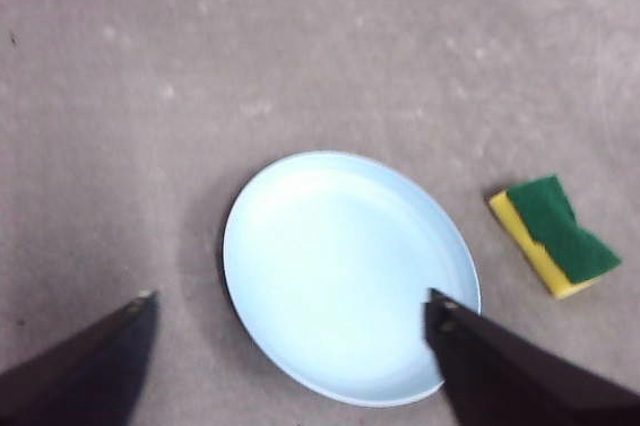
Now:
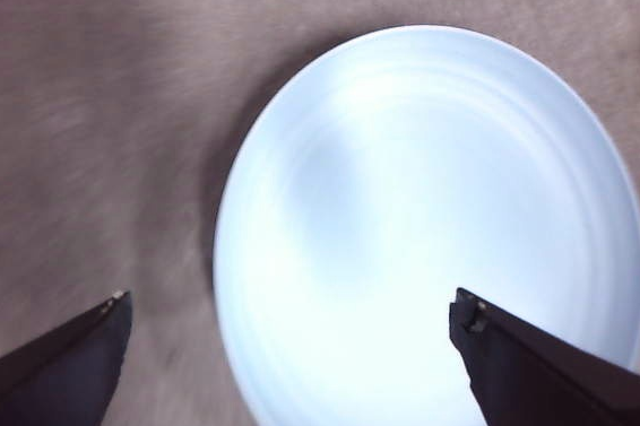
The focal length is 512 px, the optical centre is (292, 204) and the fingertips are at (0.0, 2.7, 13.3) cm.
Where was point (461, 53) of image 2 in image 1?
[363, 172]
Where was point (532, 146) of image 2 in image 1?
[409, 226]
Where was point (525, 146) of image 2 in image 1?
[405, 226]
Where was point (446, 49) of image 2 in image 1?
[349, 167]
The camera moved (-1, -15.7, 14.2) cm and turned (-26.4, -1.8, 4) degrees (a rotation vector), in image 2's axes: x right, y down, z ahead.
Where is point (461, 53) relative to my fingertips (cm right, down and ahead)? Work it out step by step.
Same point in image 1: (363, 172)
Lens distortion: small
Corrected for the turn = (363, 172) rotated by (26.4, 1.8, -4) degrees = (380, -99)
Shift in y = -99 - 53 = -152 px
Pixels from centre = -99 - 204 = -303 px
Depth = (focal length × move down - pixels from centre × move ahead) / shift = (512 × (-15.7) - (-303) × 14.2) / (-152) = (-8038.4 - (-4302.6)) / (-152) = -3735.8 / (-152) = 24.6 cm
Right of the camera = (x - centre x) × depth / focal length = (461 - 292) × 24.6 / 512 = 8.1 cm
Down from the camera = (y - centre y) × depth / focal length = (53 - 204) × 24.6 / 512 = -7.3 cm
Offset = (right, down, depth) - fingertips = (8.1, -7.3, 24.6) - (0.0, 2.7, 13.3) = (8.1, -10.0, 11.3) cm
Would closing now pinch that exact spot? no
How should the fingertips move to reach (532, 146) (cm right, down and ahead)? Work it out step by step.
Same point in image 1: (409, 226)
Lens distortion: small
Corrected for the turn = (409, 226) rotated by (26.4, 1.8, -4) degrees = (431, -34)
Shift in y = -34 - 146 = -180 px
Pixels from centre = -34 - 204 = -238 px
Depth = (focal length × move down - pixels from centre × move ahead) / shift = (512 × (-15.7) - (-238) × 14.2) / (-180) = (-8038.4 - (-3379.6)) / (-180) = -4658.8 / (-180) = 25.9 cm
Right of the camera = (x - centre x) × depth / focal length = (532 - 292) × 25.9 / 512 = 12.1 cm
Down from the camera = (y - centre y) × depth / focal length = (146 - 204) × 25.9 / 512 = -2.9 cm
Offset = (right, down, depth) - fingertips = (12.1, -2.9, 25.9) - (0.0, 2.7, 13.3) = (12.1, -5.6, 12.6) cm
Would closing now pinch that exact spot? no
